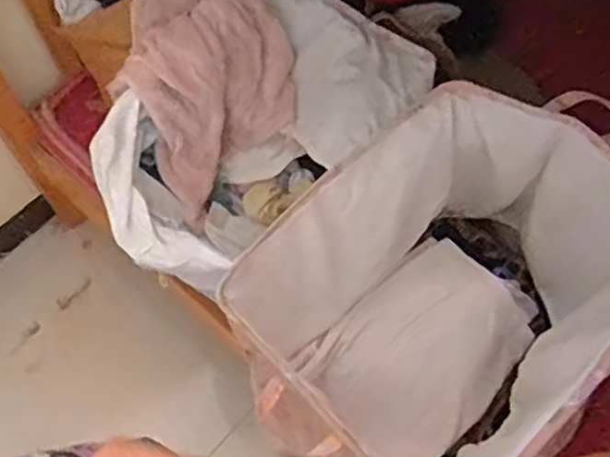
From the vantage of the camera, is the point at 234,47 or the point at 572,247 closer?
the point at 572,247

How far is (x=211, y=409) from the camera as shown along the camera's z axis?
1.931 m

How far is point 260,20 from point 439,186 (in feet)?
1.700

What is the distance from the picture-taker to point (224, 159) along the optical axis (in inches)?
53.37

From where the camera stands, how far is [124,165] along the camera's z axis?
3.836ft

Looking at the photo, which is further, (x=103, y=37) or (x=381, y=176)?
(x=103, y=37)

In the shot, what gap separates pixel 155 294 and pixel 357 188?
1.077m

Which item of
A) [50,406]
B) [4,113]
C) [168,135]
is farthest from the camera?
[50,406]

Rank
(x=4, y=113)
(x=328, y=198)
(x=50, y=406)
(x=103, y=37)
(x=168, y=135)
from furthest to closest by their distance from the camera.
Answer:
1. (x=50, y=406)
2. (x=4, y=113)
3. (x=103, y=37)
4. (x=168, y=135)
5. (x=328, y=198)

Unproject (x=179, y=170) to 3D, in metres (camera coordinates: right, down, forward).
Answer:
(-0.234, -0.109, 1.249)

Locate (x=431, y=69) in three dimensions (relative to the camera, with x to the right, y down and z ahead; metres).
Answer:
(0.219, -0.276, 1.163)

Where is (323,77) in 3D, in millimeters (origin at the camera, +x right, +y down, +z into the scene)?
(34, -287, 1264)

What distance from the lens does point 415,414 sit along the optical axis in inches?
42.20

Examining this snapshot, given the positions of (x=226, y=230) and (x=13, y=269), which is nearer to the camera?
(x=226, y=230)

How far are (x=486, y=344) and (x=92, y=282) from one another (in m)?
1.204

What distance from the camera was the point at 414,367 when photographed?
1.079 meters

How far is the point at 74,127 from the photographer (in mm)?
1581

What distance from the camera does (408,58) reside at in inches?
47.67

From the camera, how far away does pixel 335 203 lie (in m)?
1.003

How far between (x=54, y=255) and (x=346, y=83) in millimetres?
1085

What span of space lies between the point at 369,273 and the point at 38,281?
116.2 cm

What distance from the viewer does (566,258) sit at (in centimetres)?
103.3

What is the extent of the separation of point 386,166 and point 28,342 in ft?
4.205
